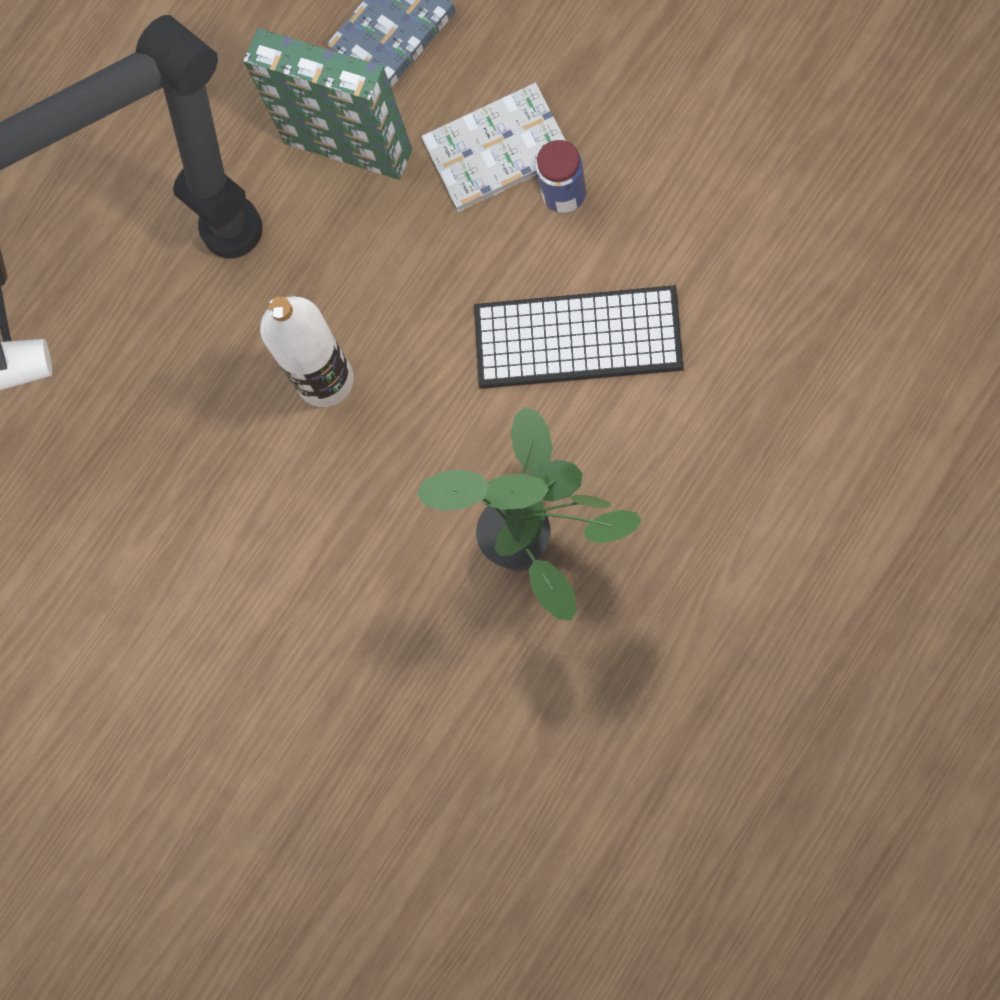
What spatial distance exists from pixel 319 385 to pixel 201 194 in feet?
1.058

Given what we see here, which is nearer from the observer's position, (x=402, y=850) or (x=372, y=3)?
(x=402, y=850)

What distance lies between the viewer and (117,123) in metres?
2.967

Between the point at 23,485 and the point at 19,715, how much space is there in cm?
34.7

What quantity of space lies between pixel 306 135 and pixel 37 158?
0.448 meters

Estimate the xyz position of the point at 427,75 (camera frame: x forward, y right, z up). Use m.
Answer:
(2.932, -0.113, 0.659)

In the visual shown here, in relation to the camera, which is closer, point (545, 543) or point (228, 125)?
point (545, 543)

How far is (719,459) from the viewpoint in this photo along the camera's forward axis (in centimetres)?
273.0

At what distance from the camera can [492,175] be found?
9.378 ft

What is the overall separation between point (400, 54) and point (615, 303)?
1.731 ft

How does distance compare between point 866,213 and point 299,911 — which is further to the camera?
point 866,213

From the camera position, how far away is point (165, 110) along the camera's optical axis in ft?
9.725

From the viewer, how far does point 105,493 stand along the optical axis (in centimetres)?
281.6

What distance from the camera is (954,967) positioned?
99.30 inches

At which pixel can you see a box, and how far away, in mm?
[329,103], 2698 mm

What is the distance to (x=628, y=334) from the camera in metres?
2.774

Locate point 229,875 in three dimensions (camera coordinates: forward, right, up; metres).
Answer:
(2.654, -0.380, -0.528)

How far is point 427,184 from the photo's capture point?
288.6cm

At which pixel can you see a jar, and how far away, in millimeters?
(561, 176), 2731 millimeters
